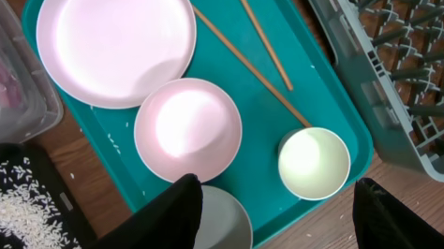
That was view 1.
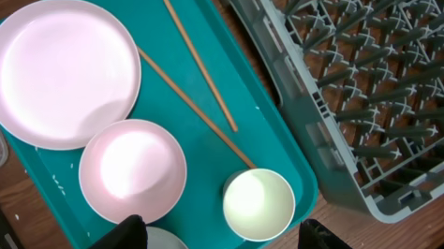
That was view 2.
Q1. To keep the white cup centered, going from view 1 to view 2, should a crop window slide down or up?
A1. down

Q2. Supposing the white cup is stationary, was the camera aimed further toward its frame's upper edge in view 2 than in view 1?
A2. yes

